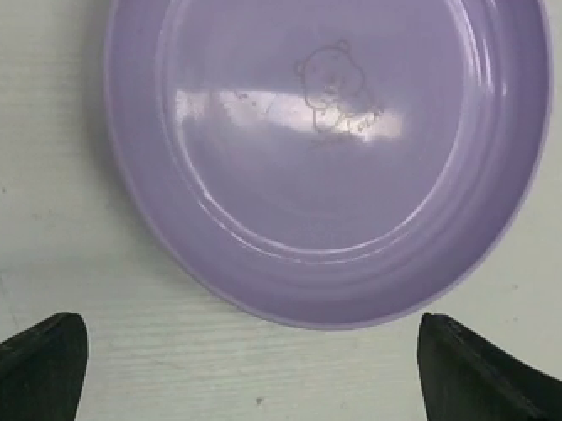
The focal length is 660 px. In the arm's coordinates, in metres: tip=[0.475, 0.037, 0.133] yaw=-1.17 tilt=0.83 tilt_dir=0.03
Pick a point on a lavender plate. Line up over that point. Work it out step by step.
Lavender plate: pixel (328, 49)
Going straight down, the gripper lands at: (146, 259)
Offset right in the picture ≈ 0.078 m
Offset up in the picture ≈ 0.086 m
Picture right, in the arm's axes = (cos(yaw), sin(yaw)) = (cos(-1.17), sin(-1.17)) = (0.390, -0.921)
Picture up, in the arm's axes = (-sin(yaw), cos(yaw)) = (0.921, 0.390)
Move = offset right * picture right + offset up * picture up = 0.078 * (0.390, -0.921) + 0.086 * (0.921, 0.390) = (0.110, -0.038) m
Target = tip + move = (0.475, 0.037) + (0.110, -0.038) = (0.585, -0.001) m
Length of the move = sqrt(0.110^2 + (-0.038)^2) = 0.116 m
Lined up to begin with (within 0.02 m)? 0.116 >= 0.02, so no
